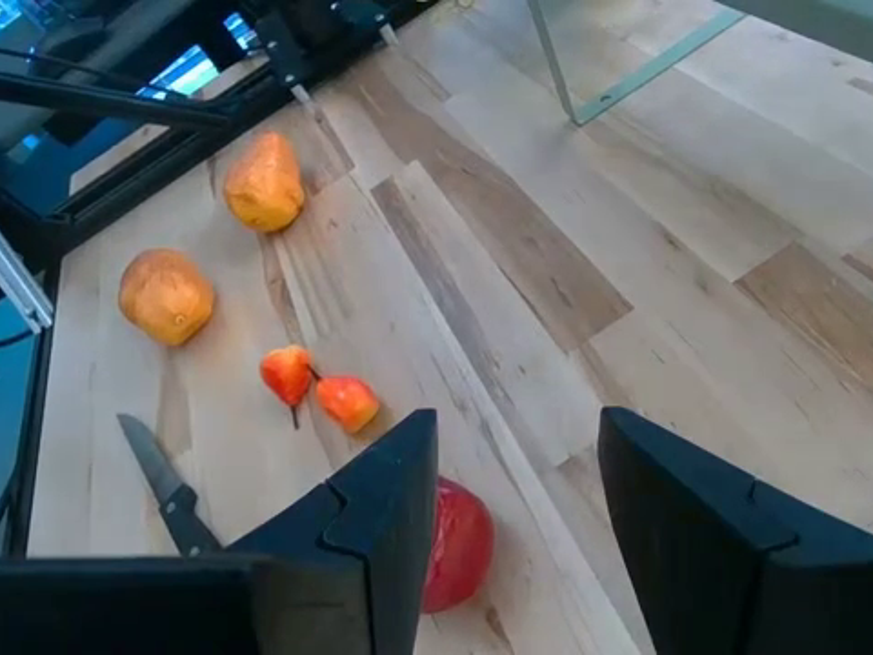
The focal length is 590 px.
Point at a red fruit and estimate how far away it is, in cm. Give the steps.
Position in the image: (466, 535)
Edge pixels: (453, 605), (468, 489)
Size in the image = sqrt((468 - 453)^2 + (605 - 489)^2) = 117 px
Real size: about 4.5 cm
Distance = focal length * real size / size in the image = 590 * 4.5 / 117 = 22.7 cm
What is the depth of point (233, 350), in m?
0.416
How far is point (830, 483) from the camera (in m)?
0.227
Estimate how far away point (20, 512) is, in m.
0.406
